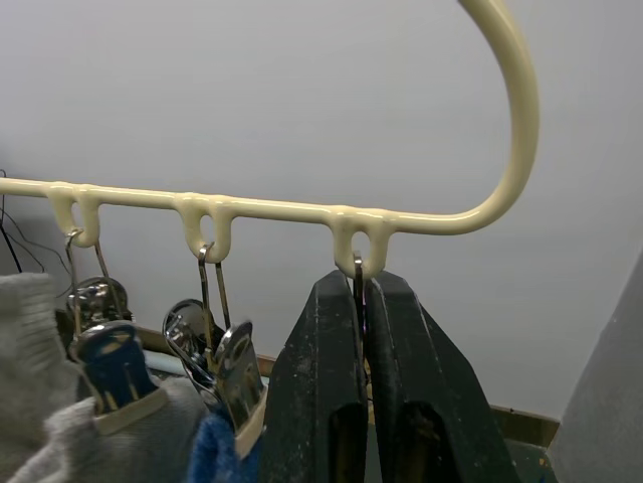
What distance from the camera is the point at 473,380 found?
66mm

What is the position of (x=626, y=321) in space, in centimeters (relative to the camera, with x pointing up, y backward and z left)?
(-13.9, -65.7, -51.5)

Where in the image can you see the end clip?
(355, 302)

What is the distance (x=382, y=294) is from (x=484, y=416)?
3.0 cm

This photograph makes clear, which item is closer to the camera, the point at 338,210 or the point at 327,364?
the point at 327,364

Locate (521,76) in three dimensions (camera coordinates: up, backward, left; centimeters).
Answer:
(3.0, -7.2, -3.7)

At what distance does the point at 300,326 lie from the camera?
3.10 inches

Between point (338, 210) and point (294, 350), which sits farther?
point (338, 210)

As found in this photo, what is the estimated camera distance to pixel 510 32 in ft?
0.227

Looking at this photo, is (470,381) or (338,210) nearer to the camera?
(470,381)

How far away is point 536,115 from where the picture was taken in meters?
0.075

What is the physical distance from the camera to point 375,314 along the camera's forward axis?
3.15 inches

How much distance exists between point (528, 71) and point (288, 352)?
6.8 centimetres

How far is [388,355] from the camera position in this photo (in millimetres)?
70

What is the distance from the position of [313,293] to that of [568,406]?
3.209 feet

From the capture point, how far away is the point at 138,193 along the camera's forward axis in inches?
4.53

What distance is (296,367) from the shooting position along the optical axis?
0.068 metres
